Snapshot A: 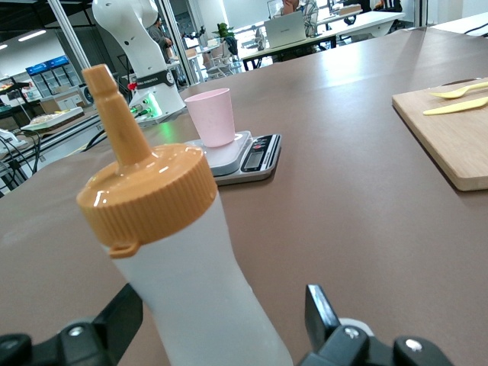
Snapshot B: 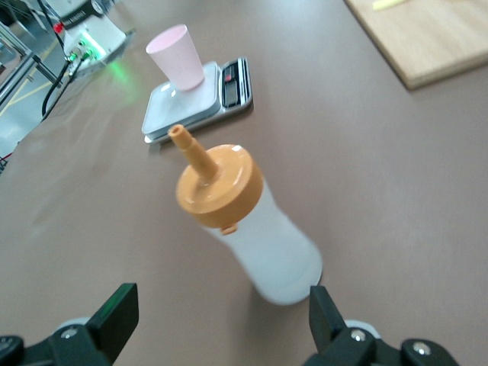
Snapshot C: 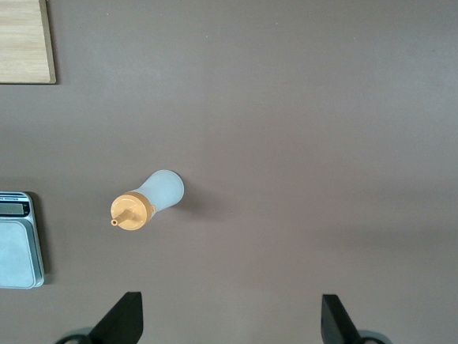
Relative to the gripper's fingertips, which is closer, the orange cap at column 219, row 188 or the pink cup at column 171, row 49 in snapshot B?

The orange cap

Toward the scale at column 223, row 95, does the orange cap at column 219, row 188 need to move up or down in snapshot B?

Up

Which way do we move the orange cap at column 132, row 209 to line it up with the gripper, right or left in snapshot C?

Right

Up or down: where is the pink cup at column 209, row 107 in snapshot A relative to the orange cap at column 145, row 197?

Up

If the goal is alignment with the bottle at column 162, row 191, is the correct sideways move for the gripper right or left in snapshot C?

Left

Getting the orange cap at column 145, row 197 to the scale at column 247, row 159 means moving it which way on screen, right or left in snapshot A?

Right

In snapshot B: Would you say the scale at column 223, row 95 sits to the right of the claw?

No

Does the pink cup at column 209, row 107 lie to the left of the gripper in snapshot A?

Yes

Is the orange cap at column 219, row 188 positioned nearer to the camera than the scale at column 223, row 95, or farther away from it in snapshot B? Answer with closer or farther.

Closer

